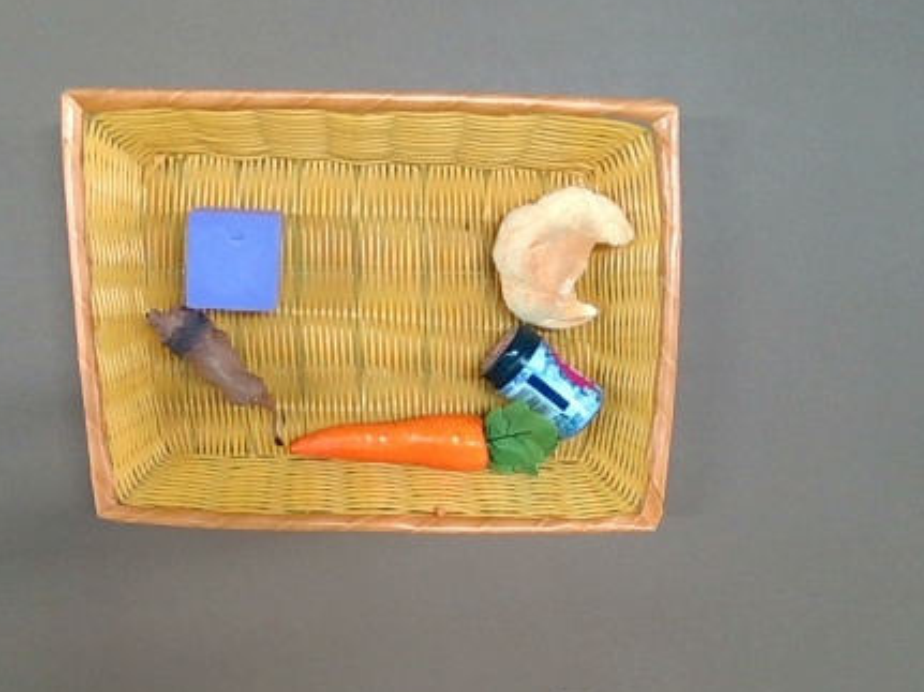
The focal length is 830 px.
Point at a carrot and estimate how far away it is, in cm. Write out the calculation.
Location: (438, 442)
Edges: (294, 442), (485, 442)
Span in pixels = 485 - 294 = 191 px
Physical span ~ 13.8 cm
Distance = focal length * physical span / span in pixels = 830 * 13.8 / 191 = 60.0 cm
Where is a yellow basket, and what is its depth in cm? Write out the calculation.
Location: (395, 187)
Edges: (75, 308), (675, 315)
Span in pixels = sqrt((675 - 75)**2 + (315 - 308)**2) = 600 px
Physical span ~ 39.2 cm
Distance = focal length * physical span / span in pixels = 830 * 39.2 / 600 = 54.2 cm
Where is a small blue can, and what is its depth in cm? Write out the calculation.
Location: (524, 369)
Edges: (496, 343), (588, 424)
Span in pixels = sqrt((588 - 496)**2 + (424 - 343)**2) = 123 px
Physical span ~ 8.4 cm
Distance = focal length * physical span / span in pixels = 830 * 8.4 / 123 = 56.7 cm
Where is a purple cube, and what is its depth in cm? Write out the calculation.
Location: (234, 260)
Edges: (234, 211), (234, 309)
Span in pixels = 309 - 211 = 98 px
Physical span ~ 6.3 cm
Distance = focal length * physical span / span in pixels = 830 * 6.3 / 98 = 53.4 cm
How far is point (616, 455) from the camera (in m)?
0.599
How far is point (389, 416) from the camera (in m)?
0.618
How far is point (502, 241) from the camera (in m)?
0.561
